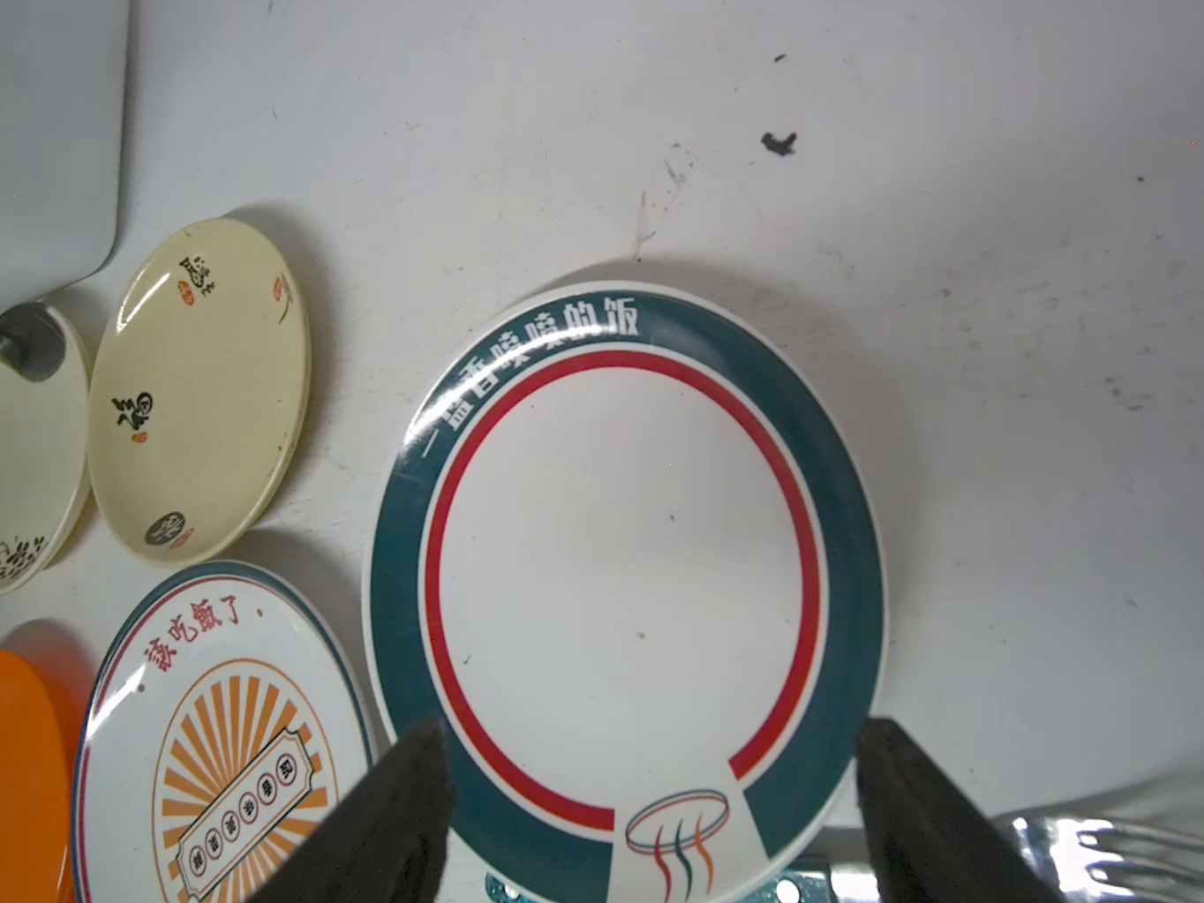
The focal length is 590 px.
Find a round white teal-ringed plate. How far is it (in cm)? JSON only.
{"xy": [627, 562], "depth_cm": 19.7}
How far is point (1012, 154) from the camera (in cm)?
17.3
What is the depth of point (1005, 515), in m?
0.161
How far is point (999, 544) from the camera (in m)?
0.161
